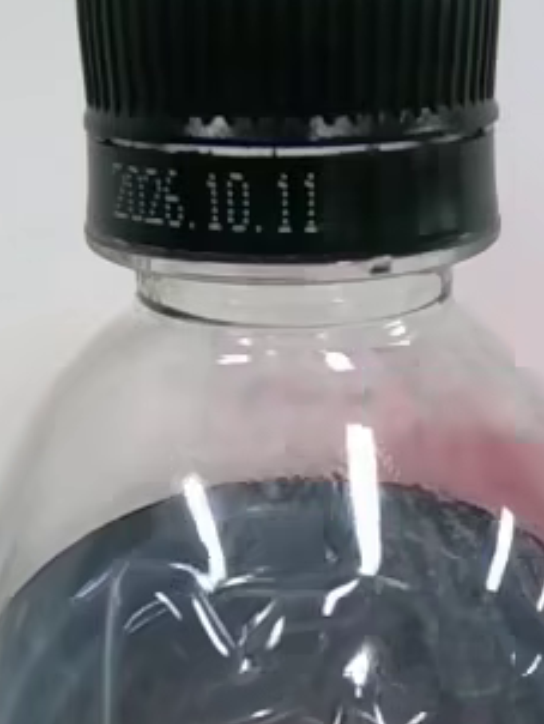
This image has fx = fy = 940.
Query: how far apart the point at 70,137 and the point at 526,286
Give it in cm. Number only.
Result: 17.6
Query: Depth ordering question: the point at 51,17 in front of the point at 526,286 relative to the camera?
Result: yep
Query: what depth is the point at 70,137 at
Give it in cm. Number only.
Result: 32.9
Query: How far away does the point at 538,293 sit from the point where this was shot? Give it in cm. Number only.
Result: 37.4
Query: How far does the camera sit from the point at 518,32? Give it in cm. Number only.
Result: 34.7
